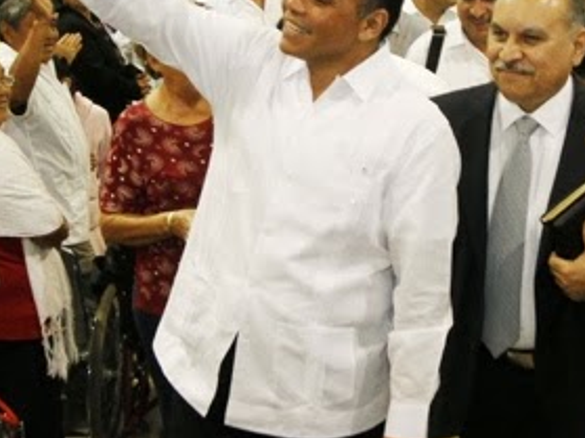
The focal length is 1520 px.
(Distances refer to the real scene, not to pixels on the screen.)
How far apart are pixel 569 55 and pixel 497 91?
0.15m

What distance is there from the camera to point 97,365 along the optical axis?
14.2 ft

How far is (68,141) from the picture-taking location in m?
4.27

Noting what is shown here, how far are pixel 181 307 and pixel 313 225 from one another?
11.9 inches

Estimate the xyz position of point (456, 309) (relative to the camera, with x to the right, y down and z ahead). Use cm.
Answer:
(29, 16, 271)

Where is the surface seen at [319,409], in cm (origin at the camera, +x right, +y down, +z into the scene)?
(4, 31, 251)

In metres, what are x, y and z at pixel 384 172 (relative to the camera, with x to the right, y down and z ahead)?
(0.15, -0.08, 2.46)

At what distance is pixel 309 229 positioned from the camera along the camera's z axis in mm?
2462

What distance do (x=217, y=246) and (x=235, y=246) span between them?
5 cm

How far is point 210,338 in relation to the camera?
255 cm

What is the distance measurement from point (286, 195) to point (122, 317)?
2.17 m

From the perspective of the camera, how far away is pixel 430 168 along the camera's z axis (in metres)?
2.47

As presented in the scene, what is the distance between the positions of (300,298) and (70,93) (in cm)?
253

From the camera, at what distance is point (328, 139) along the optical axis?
97.5 inches

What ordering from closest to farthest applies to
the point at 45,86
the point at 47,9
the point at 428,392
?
1. the point at 428,392
2. the point at 47,9
3. the point at 45,86

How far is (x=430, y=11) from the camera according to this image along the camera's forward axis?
17.7ft

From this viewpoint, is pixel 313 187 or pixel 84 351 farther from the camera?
pixel 84 351

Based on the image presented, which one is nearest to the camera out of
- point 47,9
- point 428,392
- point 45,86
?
point 428,392

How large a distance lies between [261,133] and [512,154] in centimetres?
53

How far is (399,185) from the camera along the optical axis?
8.08 feet

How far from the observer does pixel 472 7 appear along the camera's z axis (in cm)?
409

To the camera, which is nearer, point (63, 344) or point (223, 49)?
point (223, 49)
